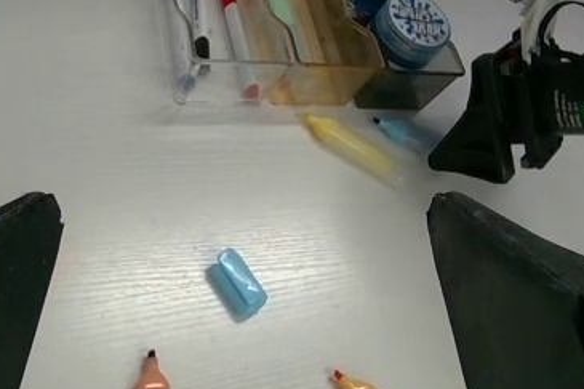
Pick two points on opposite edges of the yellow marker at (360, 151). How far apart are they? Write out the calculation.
True size ≈ 9.7 cm
Edges: (304, 116), (400, 176)
Size in pixels = √((400 − 304)² + (176 − 116)²) = 113 px
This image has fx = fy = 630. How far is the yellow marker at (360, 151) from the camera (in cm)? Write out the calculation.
Distance from the camera = focal length × true size ÷ size in pixels = 630 × 9.7 ÷ 113 = 54.1 cm
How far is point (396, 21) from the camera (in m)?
0.529
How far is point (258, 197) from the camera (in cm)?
47.8
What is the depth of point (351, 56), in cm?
54.3
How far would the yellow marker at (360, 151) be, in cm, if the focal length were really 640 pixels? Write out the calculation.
Distance from the camera = focal length × true size ÷ size in pixels = 640 × 9.7 ÷ 113 = 54.9 cm
